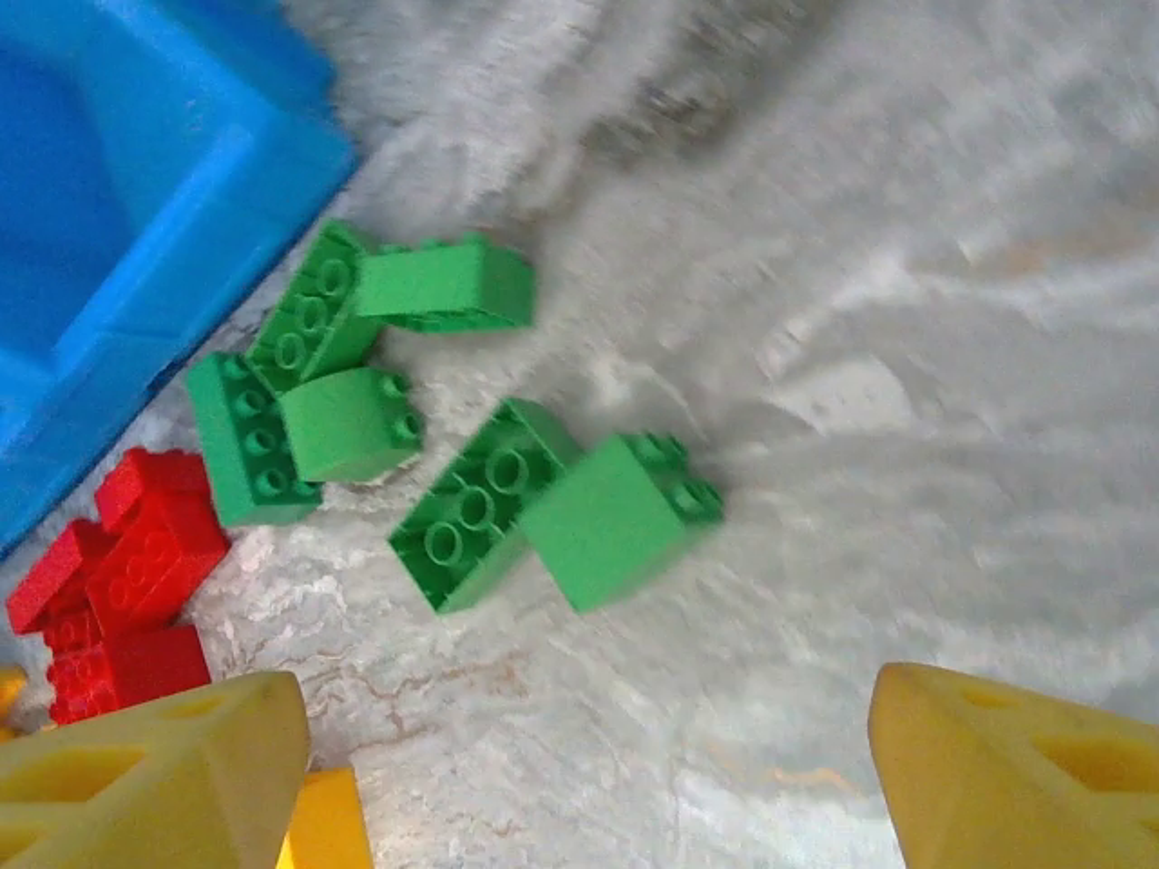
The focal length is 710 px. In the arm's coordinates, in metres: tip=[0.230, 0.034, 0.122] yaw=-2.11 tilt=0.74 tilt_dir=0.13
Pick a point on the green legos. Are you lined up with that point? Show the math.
Green legos: pixel (480, 498)
Where the gripper would land if lowered straight down: (793, 605)
Offset right in the image ≈ -0.088 m
Offset up in the image ≈ 0.031 m
Image right, in the arm's axes = (cos(yaw), sin(yaw)) = (cos(-2.11), sin(-2.11)) = (-0.513, -0.858)
Image up, in the arm's axes = (-sin(yaw), cos(yaw)) = (0.858, -0.513)
Move = offset right × image right + offset up × image up = -0.088 × (-0.513, -0.858) + 0.031 × (0.858, -0.513) = (0.072, 0.060) m
New position = tip + move = (0.230, 0.034) + (0.072, 0.060) = (0.302, 0.094) m
Length of the move = √(0.072² + 0.060²) = 0.094 m
Lined up (within 0.02 m)? 0.094 ≥ 0.02, so no
